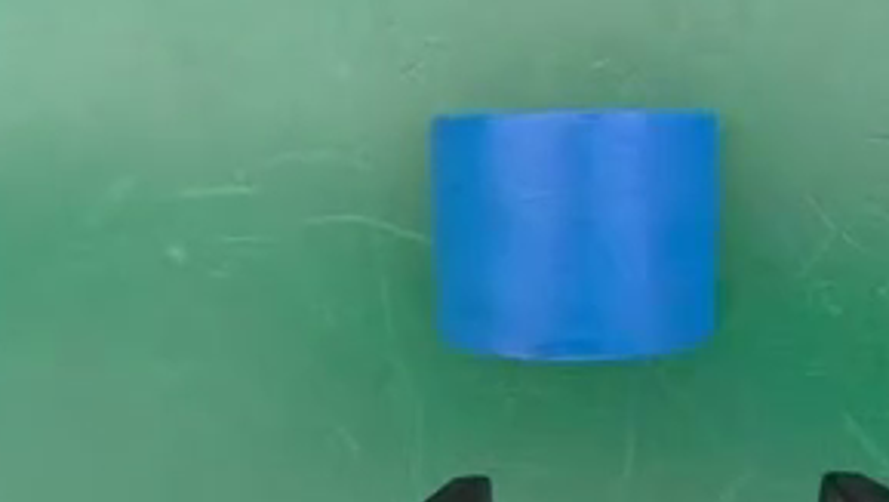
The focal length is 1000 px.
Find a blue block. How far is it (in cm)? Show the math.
Position in the image: (573, 235)
Edges: (435, 234), (718, 234)
Size in pixels = 718 - 435 = 283 px
Real size ≈ 3.4 cm
Depth = focal length * real size / size in pixels = 1000 * 3.4 / 283 = 12.0 cm
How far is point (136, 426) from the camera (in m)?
0.139
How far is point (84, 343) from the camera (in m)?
0.137
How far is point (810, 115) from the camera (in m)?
0.131
